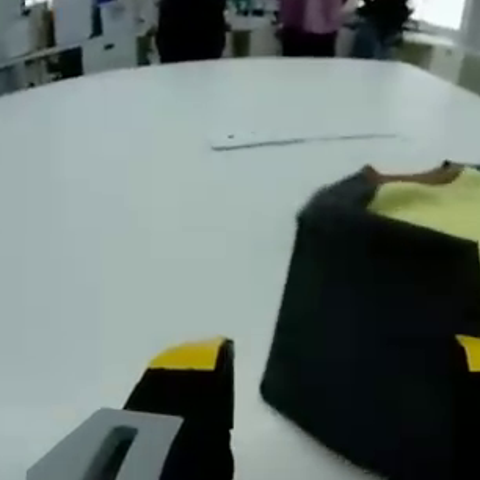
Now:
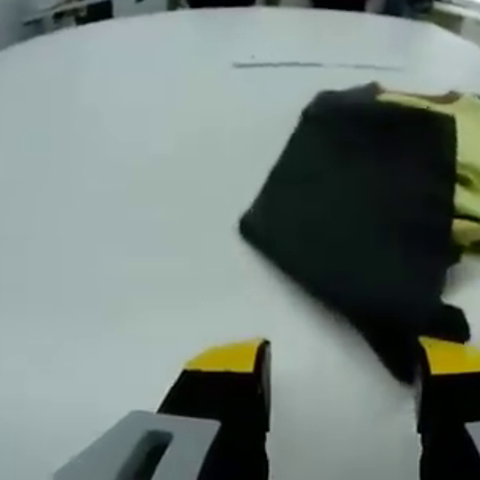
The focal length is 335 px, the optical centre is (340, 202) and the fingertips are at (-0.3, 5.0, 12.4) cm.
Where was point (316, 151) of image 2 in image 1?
[322, 280]
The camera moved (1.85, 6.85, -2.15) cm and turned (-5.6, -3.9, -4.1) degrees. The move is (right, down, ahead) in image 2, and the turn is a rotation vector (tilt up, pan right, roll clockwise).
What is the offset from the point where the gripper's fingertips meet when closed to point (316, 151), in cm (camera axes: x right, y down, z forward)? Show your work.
Same point in image 1: (322, 280)
Lens distortion: small
Without the rotation = (322, 280) rotated by (5.6, 3.9, 4.1) degrees = (341, 245)
Parallax in y = 245 - 151 = 94 px
Pixels from centre = 245 - 202 = 43 px
Depth = (focal length * move down - pixels from centre * move ahead) / parallax = (335 * 6.85 - 43 * (-2.15)) / 94 = (2294.75 - (-92.45)) / 94 = 2387.2 / 94 = 25.4 cm
Right of the camera = (x - centre x) * depth / focal length = (316 - 340) * 25.4 / 335 = -1.8 cm
Down from the camera = (y - centre y) * depth / focal length = (151 - 202) * 25.4 / 335 = -3.9 cm
From the fingertips = (right, down, depth) - fingertips = (-1.8, -3.9, 25.4) - (-0.3, 5.0, 12.4) = (-1.5, -8.9, 13.0) cm
Between the fingers? no
